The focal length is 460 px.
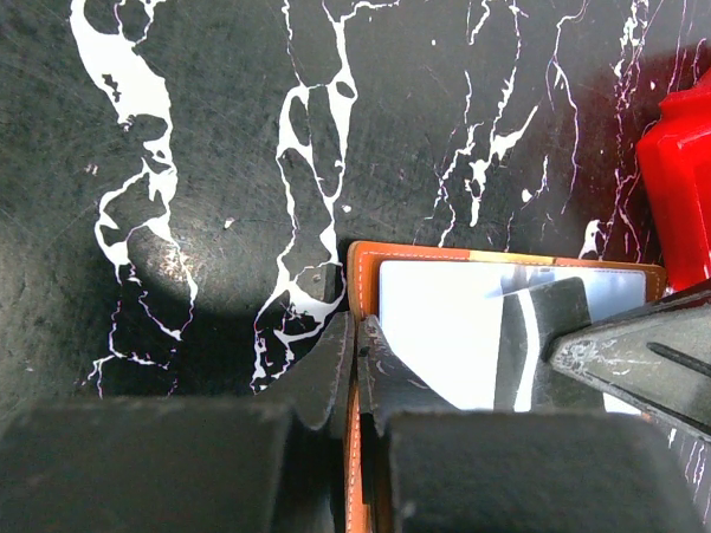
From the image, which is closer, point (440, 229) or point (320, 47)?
point (320, 47)

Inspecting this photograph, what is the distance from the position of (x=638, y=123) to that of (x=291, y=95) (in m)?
0.206

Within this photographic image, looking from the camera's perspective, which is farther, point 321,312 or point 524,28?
point 524,28

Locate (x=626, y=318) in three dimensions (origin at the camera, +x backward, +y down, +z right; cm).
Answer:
(-17.5, 2.0, 10.4)

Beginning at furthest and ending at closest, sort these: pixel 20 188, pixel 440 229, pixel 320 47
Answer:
1. pixel 440 229
2. pixel 320 47
3. pixel 20 188

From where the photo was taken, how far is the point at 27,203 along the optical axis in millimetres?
104

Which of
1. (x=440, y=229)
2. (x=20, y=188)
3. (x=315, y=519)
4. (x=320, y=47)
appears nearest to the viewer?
(x=315, y=519)

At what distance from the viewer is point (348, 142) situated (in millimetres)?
149

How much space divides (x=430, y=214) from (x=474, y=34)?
0.073 m

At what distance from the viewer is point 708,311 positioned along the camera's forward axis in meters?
0.160

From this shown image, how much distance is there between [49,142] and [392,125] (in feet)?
0.328

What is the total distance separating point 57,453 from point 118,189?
9.5 cm

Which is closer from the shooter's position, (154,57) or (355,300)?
(154,57)

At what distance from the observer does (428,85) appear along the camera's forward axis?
0.542 ft

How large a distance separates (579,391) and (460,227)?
0.288 ft

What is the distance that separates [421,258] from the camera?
16.7cm

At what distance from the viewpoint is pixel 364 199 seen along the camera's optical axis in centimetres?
15.4

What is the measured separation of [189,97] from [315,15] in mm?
48

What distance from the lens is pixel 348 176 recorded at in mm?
150

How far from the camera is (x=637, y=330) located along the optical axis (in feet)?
0.562

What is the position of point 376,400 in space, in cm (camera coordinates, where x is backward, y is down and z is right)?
(-8.1, 2.3, 0.4)

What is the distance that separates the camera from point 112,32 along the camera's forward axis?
0.363 ft

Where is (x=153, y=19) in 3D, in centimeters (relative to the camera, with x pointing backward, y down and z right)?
(-11.5, -6.2, -5.1)
